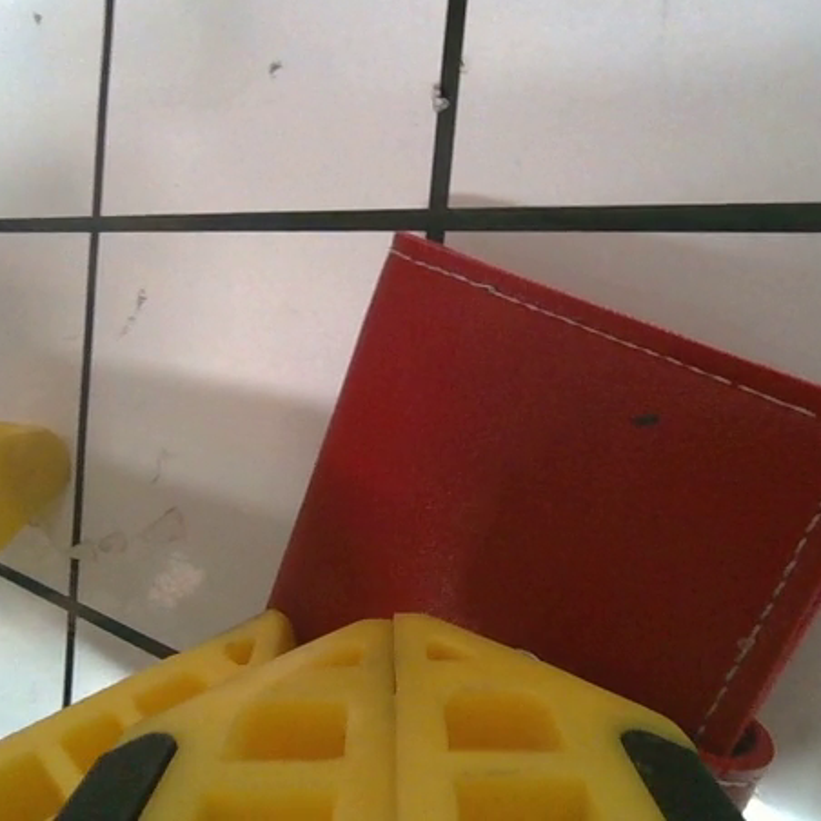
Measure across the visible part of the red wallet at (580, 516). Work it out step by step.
Real size ≈ 7.0 cm
Edges: (329, 428), (819, 600)
Size in pixels = √((819 - 329)² + (600 - 428)²) = 519 px
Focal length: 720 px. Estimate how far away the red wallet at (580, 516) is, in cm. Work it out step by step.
Depth = focal length · real size / size in pixels = 720 · 7.0 / 519 = 9.7 cm
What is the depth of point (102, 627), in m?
0.182
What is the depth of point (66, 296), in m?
0.188
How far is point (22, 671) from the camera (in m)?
0.204
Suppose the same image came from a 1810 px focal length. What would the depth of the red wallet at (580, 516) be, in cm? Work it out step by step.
Depth = focal length · real size / size in pixels = 1810 · 7.0 / 519 = 24.4 cm
